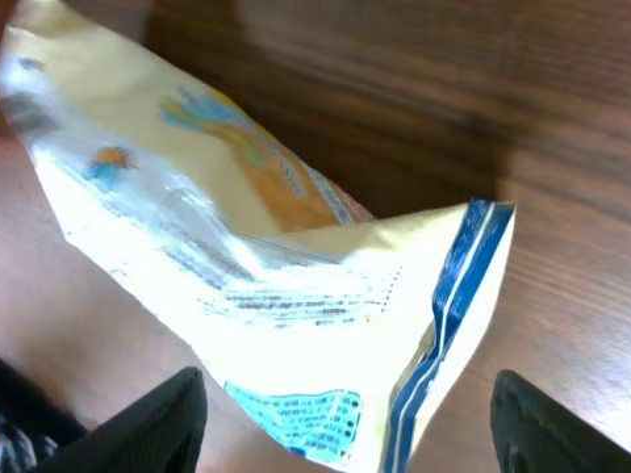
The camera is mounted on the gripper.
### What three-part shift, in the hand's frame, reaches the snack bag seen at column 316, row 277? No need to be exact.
Left by 1 centimetre, up by 1 centimetre, forward by 3 centimetres

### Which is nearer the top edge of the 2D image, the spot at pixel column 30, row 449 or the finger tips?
The finger tips

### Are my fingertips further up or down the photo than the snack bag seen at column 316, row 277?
Down

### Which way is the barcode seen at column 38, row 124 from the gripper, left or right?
Left

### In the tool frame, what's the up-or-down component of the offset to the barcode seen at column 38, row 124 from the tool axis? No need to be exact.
Up by 5 centimetres

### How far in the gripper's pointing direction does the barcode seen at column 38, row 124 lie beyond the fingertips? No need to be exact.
About 7 centimetres

